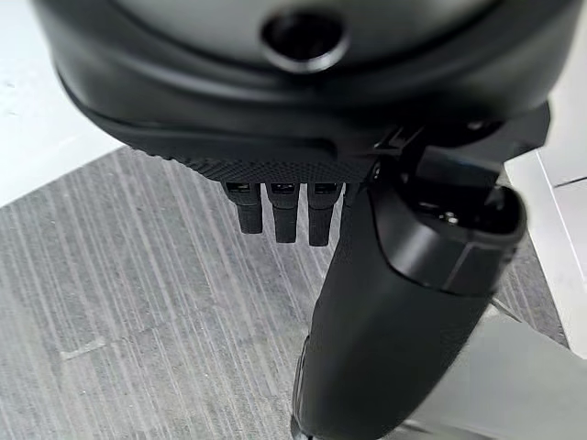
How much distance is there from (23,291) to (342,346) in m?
0.881

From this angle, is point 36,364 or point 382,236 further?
point 36,364

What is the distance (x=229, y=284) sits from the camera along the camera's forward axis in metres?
0.595

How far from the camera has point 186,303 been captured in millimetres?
608

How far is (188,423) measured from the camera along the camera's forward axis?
0.615 meters

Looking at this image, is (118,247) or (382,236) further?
(118,247)

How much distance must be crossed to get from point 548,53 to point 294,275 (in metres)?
0.545

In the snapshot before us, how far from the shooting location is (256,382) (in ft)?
1.957

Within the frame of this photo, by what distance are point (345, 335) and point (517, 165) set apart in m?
0.521

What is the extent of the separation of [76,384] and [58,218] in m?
0.379

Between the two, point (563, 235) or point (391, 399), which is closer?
point (391, 399)

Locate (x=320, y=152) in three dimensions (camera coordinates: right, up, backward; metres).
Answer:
(0.003, 0.018, -0.065)

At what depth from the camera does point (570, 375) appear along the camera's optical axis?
0.168m

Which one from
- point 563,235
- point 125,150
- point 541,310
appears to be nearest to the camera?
point 563,235

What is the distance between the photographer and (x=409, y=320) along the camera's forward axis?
2.49 inches

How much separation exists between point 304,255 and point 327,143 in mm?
513

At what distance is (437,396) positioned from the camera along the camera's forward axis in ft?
0.476

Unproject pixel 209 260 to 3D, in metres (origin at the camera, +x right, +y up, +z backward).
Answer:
(-0.210, -0.062, -0.598)

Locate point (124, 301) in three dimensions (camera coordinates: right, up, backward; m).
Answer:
(-0.404, -0.153, -0.616)

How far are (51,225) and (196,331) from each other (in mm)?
410

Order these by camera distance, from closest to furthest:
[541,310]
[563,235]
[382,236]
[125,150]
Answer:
1. [382,236]
2. [563,235]
3. [541,310]
4. [125,150]

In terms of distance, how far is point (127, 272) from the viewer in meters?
0.615

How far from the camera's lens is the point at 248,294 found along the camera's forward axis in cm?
59.1
